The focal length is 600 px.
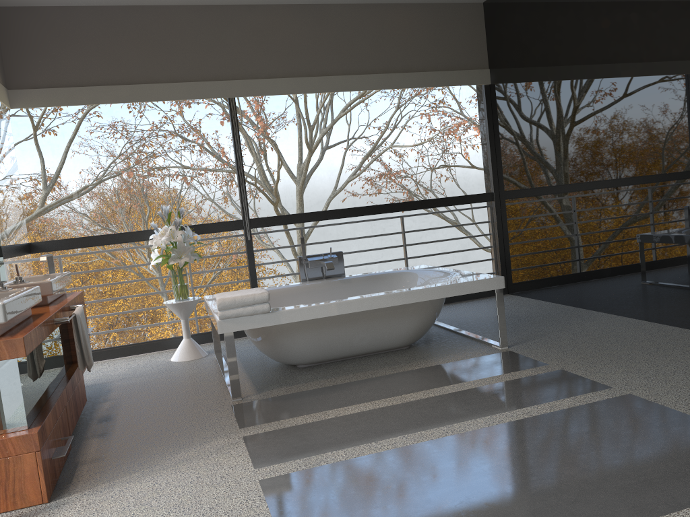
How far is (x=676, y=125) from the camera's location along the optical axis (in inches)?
158

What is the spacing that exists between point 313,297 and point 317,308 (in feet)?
3.75

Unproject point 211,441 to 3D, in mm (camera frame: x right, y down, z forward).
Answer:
(-667, 947, 2995)

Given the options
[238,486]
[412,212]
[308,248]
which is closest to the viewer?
[238,486]

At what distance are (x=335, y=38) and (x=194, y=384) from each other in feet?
11.3

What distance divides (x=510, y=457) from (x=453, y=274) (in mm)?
2192

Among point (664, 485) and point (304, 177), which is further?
point (304, 177)

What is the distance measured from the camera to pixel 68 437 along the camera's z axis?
2892mm

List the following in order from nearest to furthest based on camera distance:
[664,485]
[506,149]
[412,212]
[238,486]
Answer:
[664,485]
[238,486]
[506,149]
[412,212]

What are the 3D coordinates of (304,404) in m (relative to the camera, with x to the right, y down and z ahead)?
(-0.23, 0.87, 3.40)

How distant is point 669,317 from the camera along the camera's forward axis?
4268mm

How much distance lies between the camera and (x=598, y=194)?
4.80 metres

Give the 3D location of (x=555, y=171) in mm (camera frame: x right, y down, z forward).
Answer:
(1862, -713, 5284)

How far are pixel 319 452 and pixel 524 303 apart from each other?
3530mm

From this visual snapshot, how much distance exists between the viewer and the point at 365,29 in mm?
5709

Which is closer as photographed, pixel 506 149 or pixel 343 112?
pixel 506 149

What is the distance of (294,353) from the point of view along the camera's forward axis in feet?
13.4

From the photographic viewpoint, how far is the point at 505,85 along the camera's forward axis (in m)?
5.87

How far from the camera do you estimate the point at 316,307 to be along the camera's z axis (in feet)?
12.2

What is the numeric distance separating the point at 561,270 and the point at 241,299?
314 centimetres

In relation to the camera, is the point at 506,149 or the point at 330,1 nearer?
the point at 330,1

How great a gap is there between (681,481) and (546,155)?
3.74 m

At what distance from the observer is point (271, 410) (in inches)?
132
